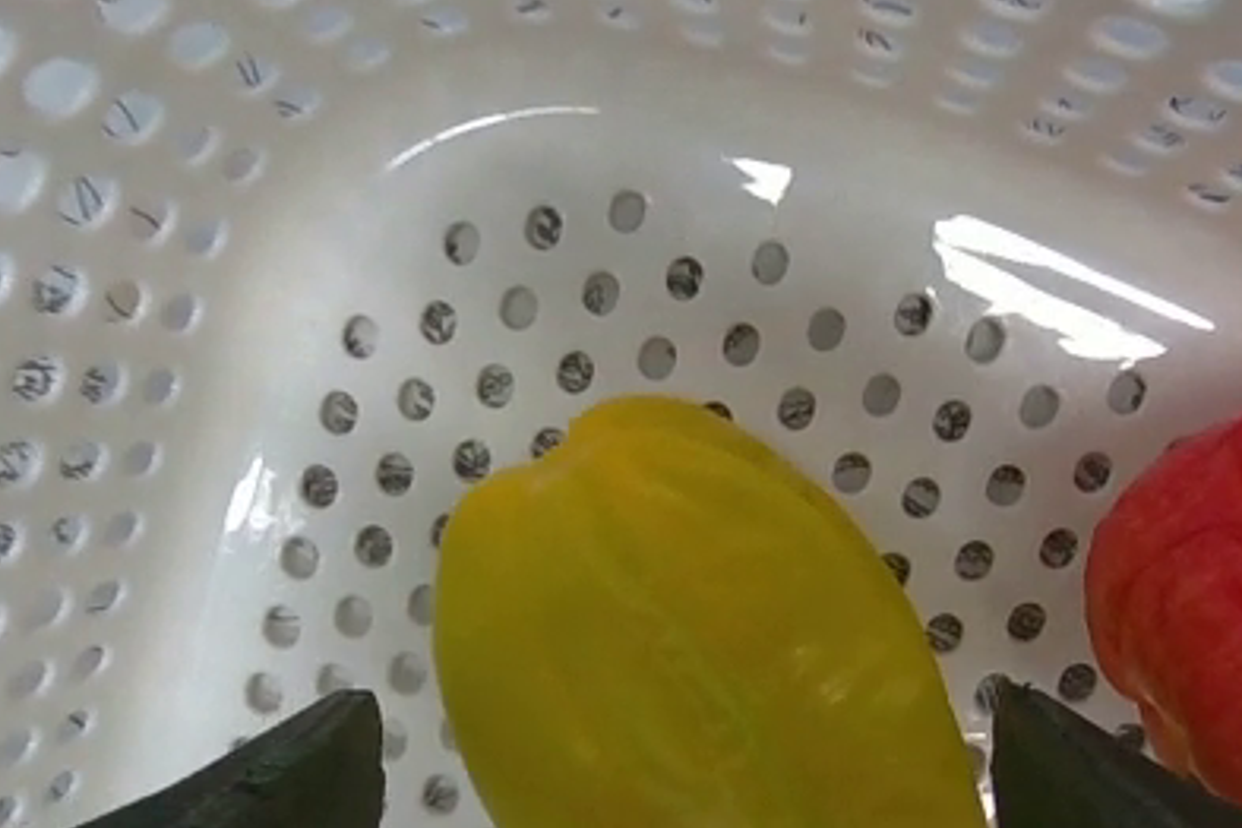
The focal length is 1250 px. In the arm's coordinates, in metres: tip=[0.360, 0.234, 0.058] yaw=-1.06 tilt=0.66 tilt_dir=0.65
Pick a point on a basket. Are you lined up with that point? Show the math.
Basket: pixel (200, 165)
Spot straight below the gripper: (684, 717)
Offset right in the picture ≈ -0.063 m
Offset up in the picture ≈ 0.065 m
Picture right, in the arm's axes = (cos(yaw), sin(yaw)) = (cos(-1.06), sin(-1.06)) = (0.489, -0.872)
Picture up, in the arm's axes = (-sin(yaw), cos(yaw)) = (0.872, 0.489)
Move = offset right × picture right + offset up × picture up = -0.063 × (0.489, -0.872) + 0.065 × (0.872, 0.489) = (0.026, 0.087) m
New position = tip + move = (0.360, 0.234) + (0.026, 0.087) = (0.386, 0.321) m
Distance to move = √(0.026² + 0.087²) = 0.091 m
Lined up (within 0.02 m)? 0.091 ≥ 0.02, so no
